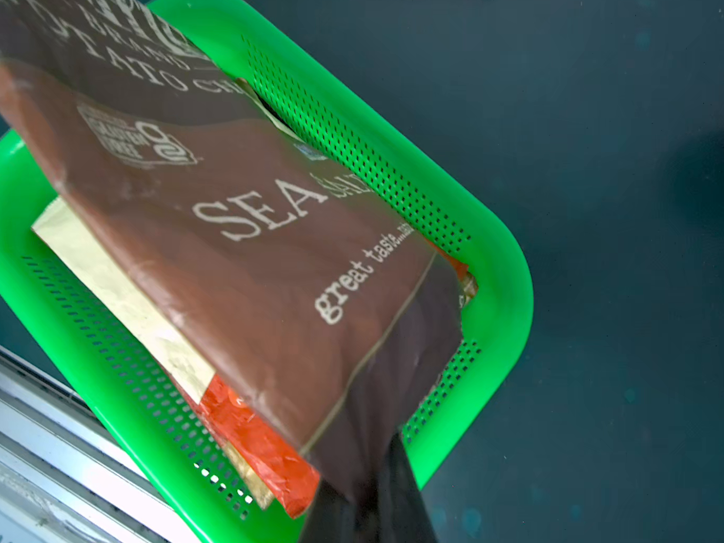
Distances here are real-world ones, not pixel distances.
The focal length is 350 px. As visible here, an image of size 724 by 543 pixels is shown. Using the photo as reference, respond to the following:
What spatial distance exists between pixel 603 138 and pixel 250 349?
41.1 cm

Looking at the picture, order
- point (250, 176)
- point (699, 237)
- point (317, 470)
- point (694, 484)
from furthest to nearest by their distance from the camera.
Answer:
point (699, 237) > point (694, 484) > point (250, 176) > point (317, 470)

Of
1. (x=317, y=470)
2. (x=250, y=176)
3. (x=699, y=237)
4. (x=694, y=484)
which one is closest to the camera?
(x=317, y=470)

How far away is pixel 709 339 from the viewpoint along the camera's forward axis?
12.63 inches

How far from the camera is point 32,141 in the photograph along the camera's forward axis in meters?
0.07

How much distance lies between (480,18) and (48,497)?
0.60m

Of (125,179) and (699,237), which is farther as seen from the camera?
(699,237)

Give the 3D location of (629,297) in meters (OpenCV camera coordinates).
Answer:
(0.246, 0.022, 0.329)

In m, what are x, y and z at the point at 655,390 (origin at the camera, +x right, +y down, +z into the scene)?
(0.258, 0.097, 0.316)

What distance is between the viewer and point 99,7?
0.12 metres

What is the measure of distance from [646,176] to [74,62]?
0.44 m

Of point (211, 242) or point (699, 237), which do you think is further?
point (699, 237)

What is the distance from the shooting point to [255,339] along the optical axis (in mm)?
72

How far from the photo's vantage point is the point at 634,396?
31.6 centimetres

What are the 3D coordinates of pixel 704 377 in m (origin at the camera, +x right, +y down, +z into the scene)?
(0.302, 0.087, 0.316)

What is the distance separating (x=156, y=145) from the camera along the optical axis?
95 mm

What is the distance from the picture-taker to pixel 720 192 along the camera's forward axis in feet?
1.12

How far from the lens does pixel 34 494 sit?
12.51 inches

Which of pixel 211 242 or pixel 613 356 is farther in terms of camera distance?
pixel 613 356

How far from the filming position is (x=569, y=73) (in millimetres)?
365

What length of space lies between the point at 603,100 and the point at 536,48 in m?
0.09

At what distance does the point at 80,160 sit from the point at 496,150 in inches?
13.93

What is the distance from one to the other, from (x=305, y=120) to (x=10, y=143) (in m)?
0.22
